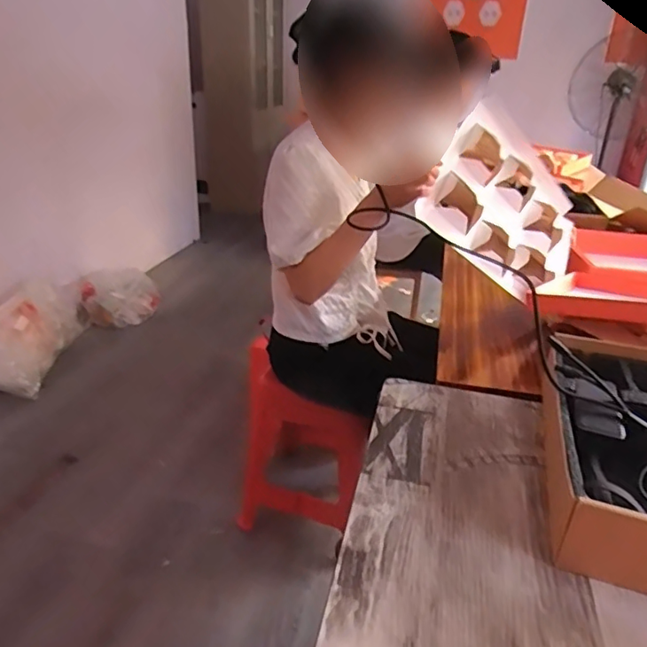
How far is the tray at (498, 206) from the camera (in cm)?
103.3
